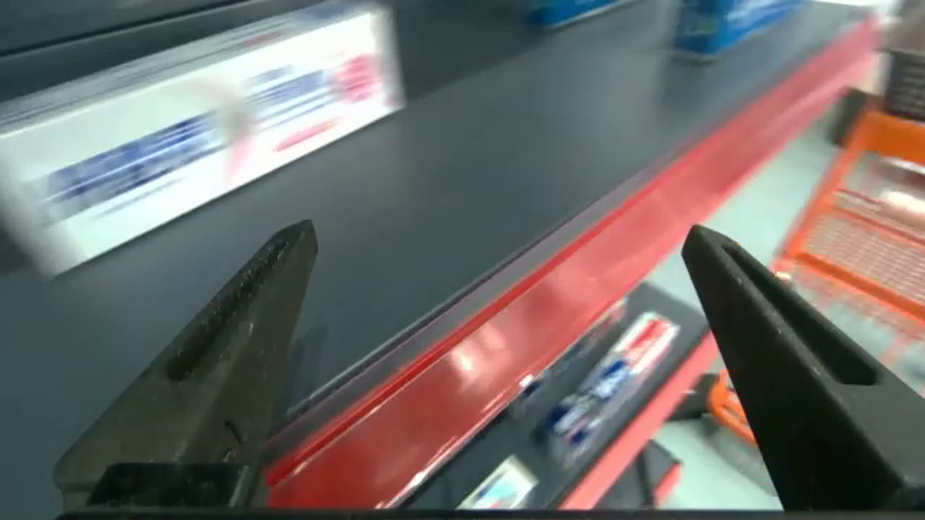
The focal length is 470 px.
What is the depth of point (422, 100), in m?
0.305
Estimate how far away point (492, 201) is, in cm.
22.5
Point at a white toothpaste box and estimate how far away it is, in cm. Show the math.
Pixel: (136, 142)
Edges: (174, 50), (222, 194)
Size in pixels = sqrt((222 - 174)**2 + (194 - 50)**2) = 152 px
Real size ~ 6.8 cm
Distance = focal length * real size / size in pixels = 470 * 6.8 / 152 = 21.0 cm
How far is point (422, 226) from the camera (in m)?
0.214
